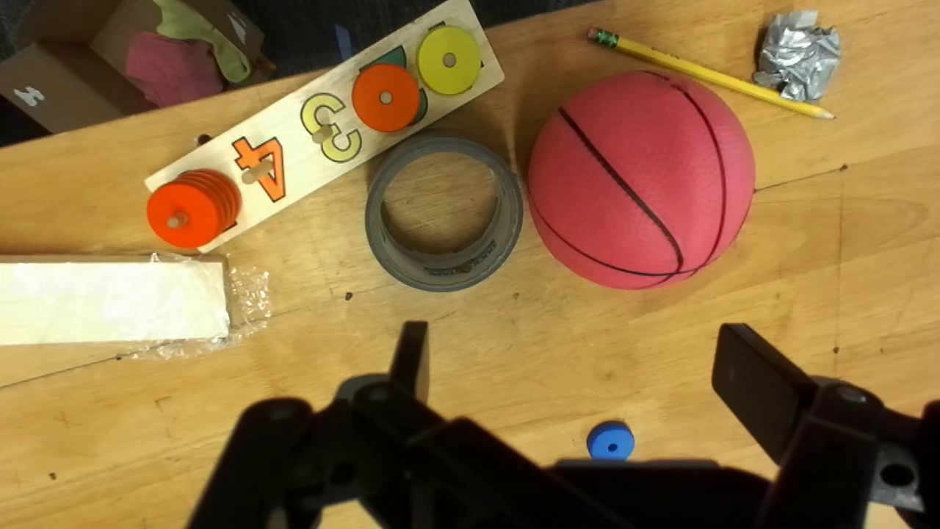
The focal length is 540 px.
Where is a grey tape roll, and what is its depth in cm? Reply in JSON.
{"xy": [470, 265], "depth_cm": 33.9}
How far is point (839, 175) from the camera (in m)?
0.385
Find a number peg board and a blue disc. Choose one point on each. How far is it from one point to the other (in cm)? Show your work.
Number peg board: pixel (297, 173), depth ≈ 32.8 cm
Blue disc: pixel (612, 441), depth ≈ 43.5 cm
Offset across the image ≈ 29.5 cm
Depth offset = 43.5 - 32.8 = 10.7 cm
Total distance = sqrt(offset across the image^2 + depth offset^2) = sqrt(29.5^2 + 10.7^2) = 31.4 cm
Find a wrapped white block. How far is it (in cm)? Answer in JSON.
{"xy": [111, 301], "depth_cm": 33.3}
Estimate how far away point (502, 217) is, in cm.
34.1
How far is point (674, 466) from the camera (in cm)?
9.5
